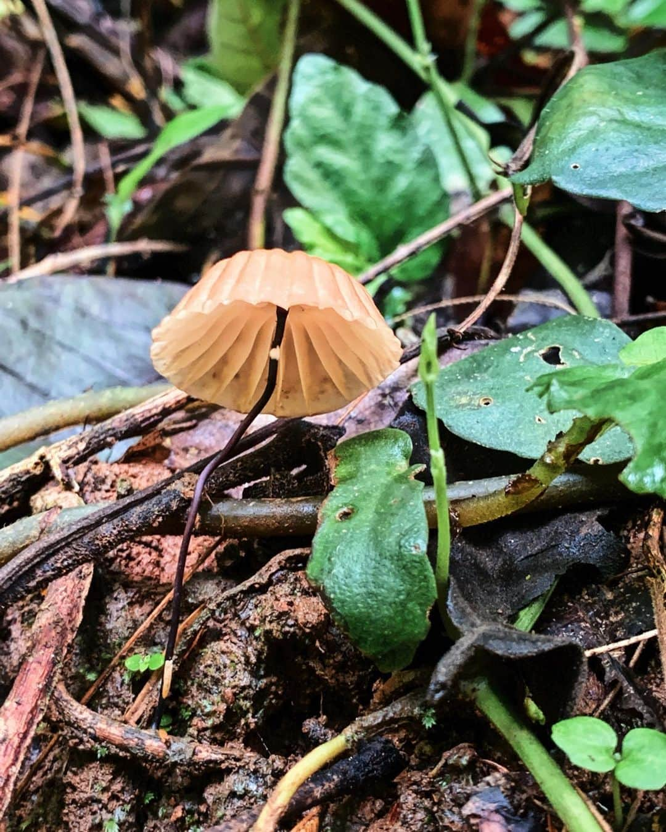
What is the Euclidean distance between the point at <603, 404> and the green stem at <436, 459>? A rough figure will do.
16 mm
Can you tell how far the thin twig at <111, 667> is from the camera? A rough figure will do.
114 mm
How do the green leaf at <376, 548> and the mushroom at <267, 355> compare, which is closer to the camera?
the green leaf
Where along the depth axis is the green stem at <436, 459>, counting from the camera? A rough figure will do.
90 mm
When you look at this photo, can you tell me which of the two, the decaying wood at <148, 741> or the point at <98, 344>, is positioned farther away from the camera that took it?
the point at <98, 344>
